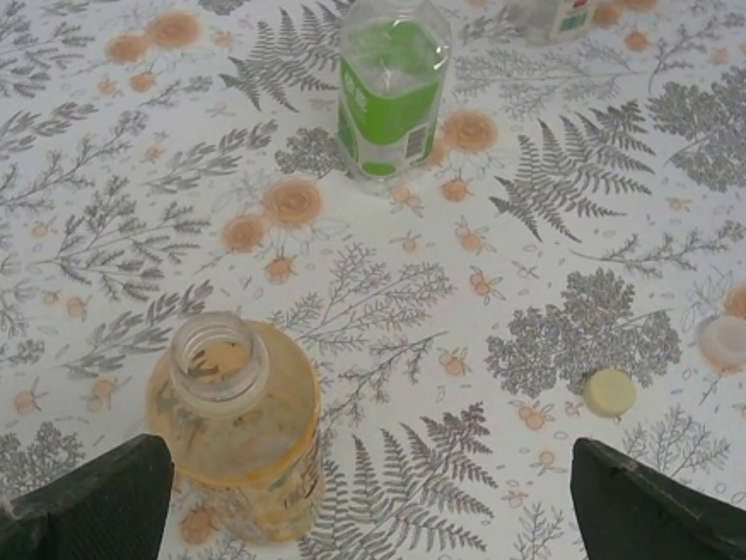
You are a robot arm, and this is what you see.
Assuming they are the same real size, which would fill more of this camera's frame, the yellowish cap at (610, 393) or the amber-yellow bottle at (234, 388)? the amber-yellow bottle
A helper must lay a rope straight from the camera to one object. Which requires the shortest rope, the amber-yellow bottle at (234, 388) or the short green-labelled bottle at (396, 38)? the amber-yellow bottle
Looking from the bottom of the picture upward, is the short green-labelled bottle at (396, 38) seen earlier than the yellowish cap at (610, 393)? no
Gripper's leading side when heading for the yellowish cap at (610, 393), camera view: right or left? right
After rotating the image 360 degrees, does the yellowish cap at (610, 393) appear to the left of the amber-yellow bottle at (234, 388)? no
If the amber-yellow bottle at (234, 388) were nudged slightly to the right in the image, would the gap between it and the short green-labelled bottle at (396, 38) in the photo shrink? yes
